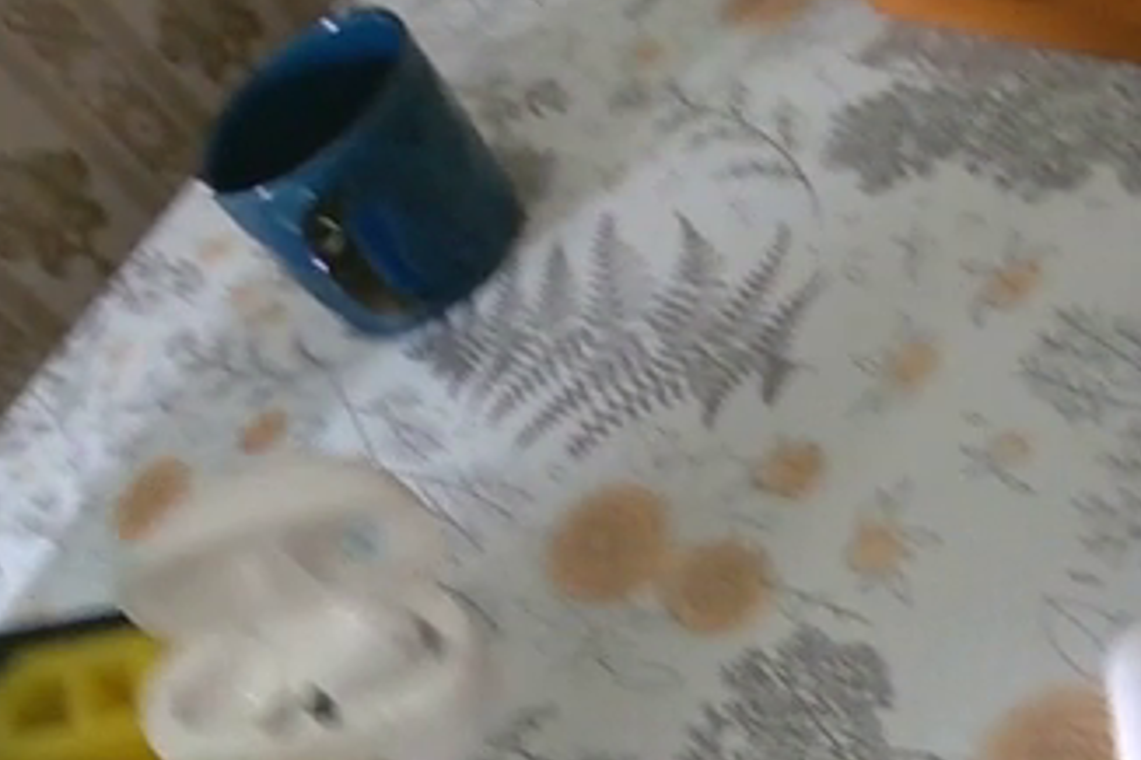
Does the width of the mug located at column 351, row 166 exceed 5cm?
yes
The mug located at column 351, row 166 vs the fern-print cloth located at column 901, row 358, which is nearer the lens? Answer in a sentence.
Checking the mug located at column 351, row 166 against the fern-print cloth located at column 901, row 358, the one with less depth is the fern-print cloth.
